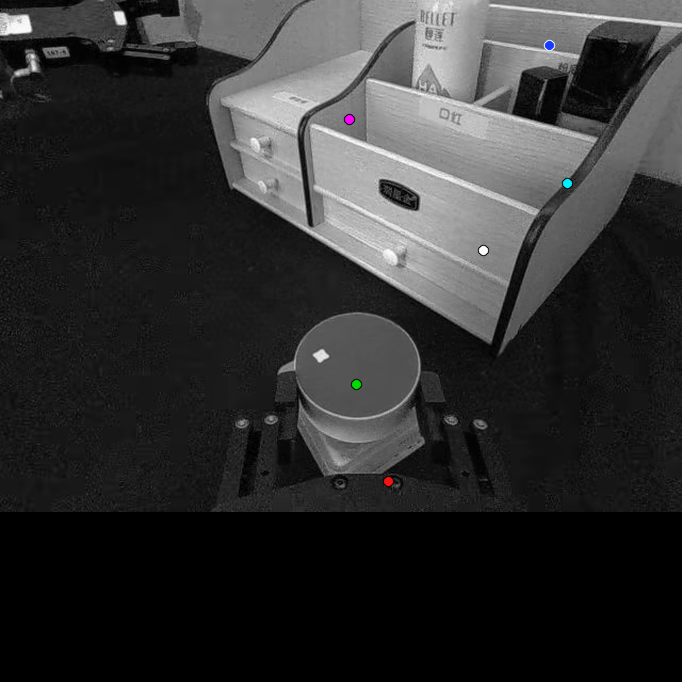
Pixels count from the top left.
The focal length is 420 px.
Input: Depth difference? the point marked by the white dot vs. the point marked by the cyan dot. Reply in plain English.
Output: Roughly 1.2 inches farther from the camera.
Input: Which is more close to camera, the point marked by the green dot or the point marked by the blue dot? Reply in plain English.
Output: Should be the point marked by the green dot.
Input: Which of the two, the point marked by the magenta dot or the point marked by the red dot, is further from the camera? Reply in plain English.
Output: The point marked by the magenta dot, by depth.
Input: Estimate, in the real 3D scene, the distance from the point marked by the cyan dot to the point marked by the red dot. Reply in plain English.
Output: Close to 6.2 inches.
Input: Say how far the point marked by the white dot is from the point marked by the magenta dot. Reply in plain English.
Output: Somewhere around 5.6 inches.
